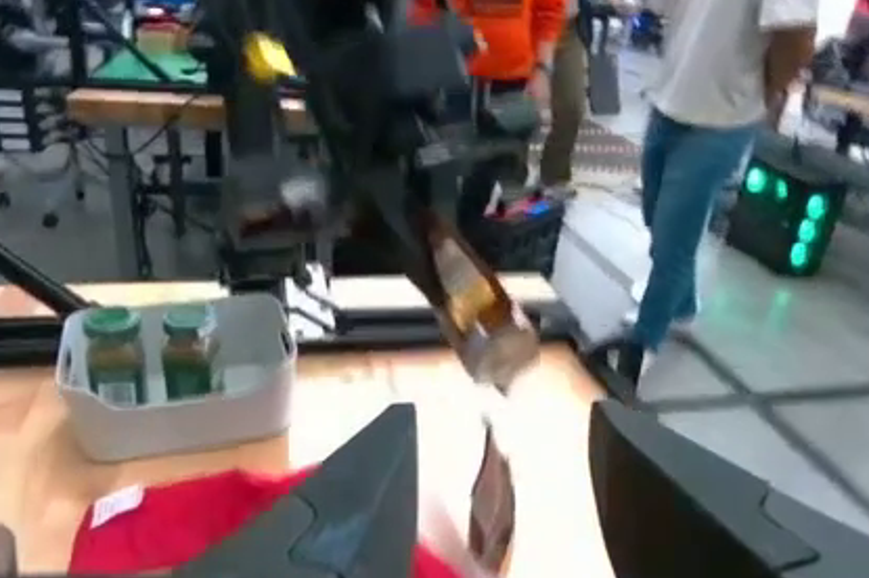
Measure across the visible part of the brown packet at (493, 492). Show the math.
Real size: about 8.5 cm
Opposite edges: (488, 570), (497, 447)
Size in the image = sqrt((497 - 488)^2 + (570 - 447)^2) = 123 px
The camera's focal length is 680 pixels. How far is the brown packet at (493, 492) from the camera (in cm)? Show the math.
Depth = focal length * real size / size in the image = 680 * 8.5 / 123 = 47.0 cm
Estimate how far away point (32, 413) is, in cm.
64.5
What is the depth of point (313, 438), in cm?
64.3
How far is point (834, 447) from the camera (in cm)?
262.3
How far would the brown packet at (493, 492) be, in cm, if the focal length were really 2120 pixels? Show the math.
Depth = focal length * real size / size in the image = 2120 * 8.5 / 123 = 146.5 cm
